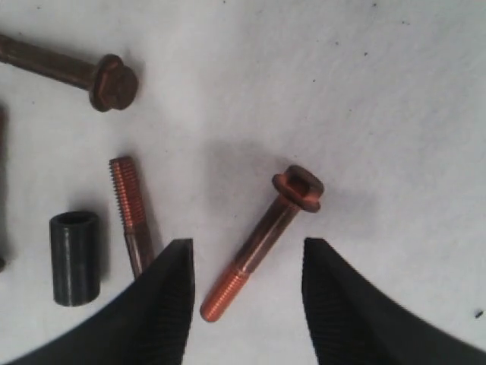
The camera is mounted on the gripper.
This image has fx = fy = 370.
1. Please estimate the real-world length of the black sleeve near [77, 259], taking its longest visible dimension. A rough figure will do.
4 cm
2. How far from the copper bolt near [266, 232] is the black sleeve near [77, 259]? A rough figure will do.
7 cm
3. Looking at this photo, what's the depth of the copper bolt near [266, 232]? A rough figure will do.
14 cm
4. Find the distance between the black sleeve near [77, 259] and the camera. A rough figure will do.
15 cm
